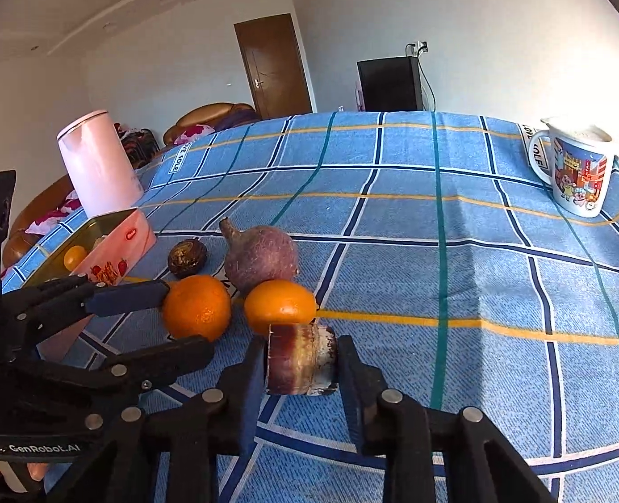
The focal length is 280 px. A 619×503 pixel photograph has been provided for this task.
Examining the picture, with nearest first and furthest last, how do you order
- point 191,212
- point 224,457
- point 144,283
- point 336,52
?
point 224,457
point 144,283
point 191,212
point 336,52

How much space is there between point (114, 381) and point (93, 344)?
0.148m

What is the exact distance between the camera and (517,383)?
0.098 m

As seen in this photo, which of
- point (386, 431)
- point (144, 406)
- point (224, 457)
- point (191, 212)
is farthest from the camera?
point (191, 212)

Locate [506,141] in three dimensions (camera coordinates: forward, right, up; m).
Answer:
(0.284, 0.272, 0.157)

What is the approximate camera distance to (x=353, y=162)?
0.348 m

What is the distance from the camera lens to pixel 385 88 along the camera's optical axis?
1545mm

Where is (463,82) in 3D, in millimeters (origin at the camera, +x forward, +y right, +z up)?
(1052, 796, 886)

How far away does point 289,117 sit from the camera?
0.435 metres

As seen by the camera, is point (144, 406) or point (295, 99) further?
point (295, 99)

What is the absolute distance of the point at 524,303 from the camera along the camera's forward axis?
132mm

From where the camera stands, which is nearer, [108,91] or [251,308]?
[251,308]

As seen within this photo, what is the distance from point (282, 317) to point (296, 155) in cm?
29.9

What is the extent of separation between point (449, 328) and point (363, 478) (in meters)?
0.090

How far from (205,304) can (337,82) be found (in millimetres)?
3356

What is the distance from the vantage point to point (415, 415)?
64mm

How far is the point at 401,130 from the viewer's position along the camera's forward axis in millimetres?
343

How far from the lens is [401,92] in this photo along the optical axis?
1390mm

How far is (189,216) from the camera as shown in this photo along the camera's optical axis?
322mm

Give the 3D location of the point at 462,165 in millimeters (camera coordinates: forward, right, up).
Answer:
(297, 194, 111)

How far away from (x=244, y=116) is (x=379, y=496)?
3808 mm

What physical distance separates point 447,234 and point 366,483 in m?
0.183

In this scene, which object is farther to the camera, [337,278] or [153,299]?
[337,278]
